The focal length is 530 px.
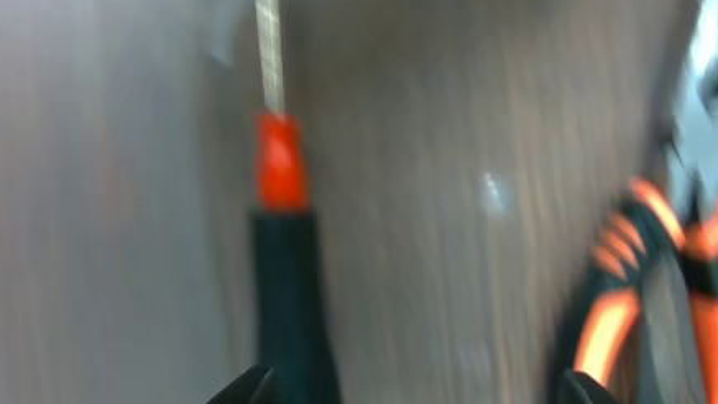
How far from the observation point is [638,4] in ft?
0.483

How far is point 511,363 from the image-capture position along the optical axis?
15.5 centimetres

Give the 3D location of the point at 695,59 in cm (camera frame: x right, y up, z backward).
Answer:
(9.8, 4.2, -14.4)

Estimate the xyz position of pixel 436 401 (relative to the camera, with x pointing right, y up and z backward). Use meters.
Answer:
(0.023, -0.059, -0.156)

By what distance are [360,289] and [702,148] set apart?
103 millimetres

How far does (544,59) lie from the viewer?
0.487ft

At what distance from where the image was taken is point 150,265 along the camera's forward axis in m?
0.154

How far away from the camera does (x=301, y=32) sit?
0.149 metres

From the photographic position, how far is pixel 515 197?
151 millimetres

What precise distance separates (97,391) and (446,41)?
0.453 feet

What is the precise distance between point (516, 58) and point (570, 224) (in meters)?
0.051

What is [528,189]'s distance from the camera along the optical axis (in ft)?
0.496

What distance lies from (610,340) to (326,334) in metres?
0.077

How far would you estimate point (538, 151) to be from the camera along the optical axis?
0.494 ft

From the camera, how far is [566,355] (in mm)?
151

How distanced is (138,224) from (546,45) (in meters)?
0.125

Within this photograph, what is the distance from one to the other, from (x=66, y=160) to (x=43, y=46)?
0.030 metres

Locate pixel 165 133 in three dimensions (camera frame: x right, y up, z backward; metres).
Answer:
(-0.052, 0.019, -0.151)
